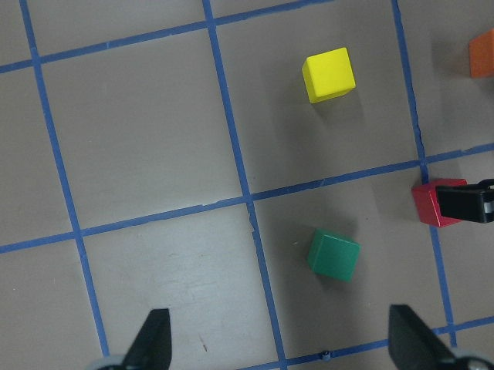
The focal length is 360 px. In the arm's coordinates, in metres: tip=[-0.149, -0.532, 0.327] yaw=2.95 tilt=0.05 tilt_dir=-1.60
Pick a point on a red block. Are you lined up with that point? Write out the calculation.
Red block: at (424, 194)
Spot straight below the gripper: (260, 214)
Error right in the picture ~ 0.208 m
Error up in the picture ~ 0.029 m
Picture right, in the arm's axes = (cos(yaw), sin(yaw)) = (cos(2.95), sin(2.95)) = (-0.982, 0.190)
Picture up, in the arm's axes = (-sin(yaw), cos(yaw)) = (-0.190, -0.982)
Move = error right * picture right + error up * picture up = 0.208 * (-0.982, 0.190) + 0.029 * (-0.190, -0.982) = (-0.210, 0.011) m
Target = tip + move = (-0.149, -0.532) + (-0.210, 0.011) = (-0.359, -0.521) m
Distance to move = sqrt((-0.210)**2 + 0.011**2) = 0.210 m
Lined up (within 0.02 m)? 0.210 >= 0.02, so no
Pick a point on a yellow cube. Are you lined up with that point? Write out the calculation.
Yellow cube: at (326, 71)
Spot straight below the gripper: (260, 214)
Error right in the picture ~ 0.079 m
Error up in the picture ~ 0.180 m
Picture right, in the arm's axes = (cos(yaw), sin(yaw)) = (cos(2.95), sin(2.95)) = (-0.982, 0.190)
Picture up, in the arm's axes = (-sin(yaw), cos(yaw)) = (-0.190, -0.982)
Move = error right * picture right + error up * picture up = 0.079 * (-0.982, 0.190) + 0.180 * (-0.190, -0.982) = (-0.112, -0.162) m
Target = tip + move = (-0.149, -0.532) + (-0.112, -0.162) = (-0.261, -0.694) m
Distance to move = sqrt((-0.112)**2 + (-0.162)**2) = 0.197 m
Lined up (within 0.02 m)? 0.197 >= 0.02, so no
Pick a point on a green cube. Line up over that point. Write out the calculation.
Green cube: at (333, 254)
Spot straight below the gripper: (260, 214)
Error right in the picture ~ 0.090 m
Error up in the picture ~ -0.044 m
Picture right, in the arm's axes = (cos(yaw), sin(yaw)) = (cos(2.95), sin(2.95)) = (-0.982, 0.190)
Picture up, in the arm's axes = (-sin(yaw), cos(yaw)) = (-0.190, -0.982)
Move = error right * picture right + error up * picture up = 0.090 * (-0.982, 0.190) + (-0.044) * (-0.190, -0.982) = (-0.080, 0.060) m
Target = tip + move = (-0.149, -0.532) + (-0.080, 0.060) = (-0.229, -0.472) m
Distance to move = sqrt((-0.080)**2 + 0.060**2) = 0.100 m
Lined up already (within 0.02 m)? 0.100 >= 0.02, so no
